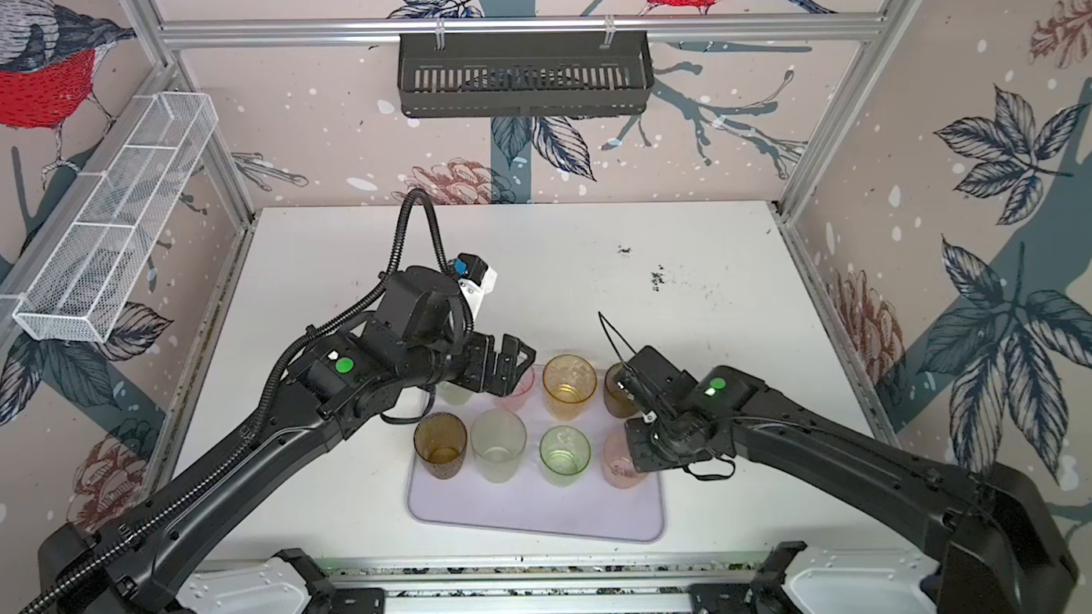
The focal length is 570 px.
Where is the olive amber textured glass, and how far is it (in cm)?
(441, 441), 85.4 cm
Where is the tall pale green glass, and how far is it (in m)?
(497, 435), 0.816 m
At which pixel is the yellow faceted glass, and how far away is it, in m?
(566, 383), 0.941 m
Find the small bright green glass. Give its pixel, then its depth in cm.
(565, 451), 87.4 cm
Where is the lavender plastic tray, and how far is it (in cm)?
(530, 463), 87.8 cm
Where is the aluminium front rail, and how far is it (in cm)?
(496, 591), 77.8 cm
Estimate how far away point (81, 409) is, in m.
0.790
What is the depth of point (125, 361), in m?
0.884
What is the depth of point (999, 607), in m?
0.401
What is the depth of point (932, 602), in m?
0.467
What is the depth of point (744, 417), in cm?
55.6
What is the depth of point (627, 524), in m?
0.823
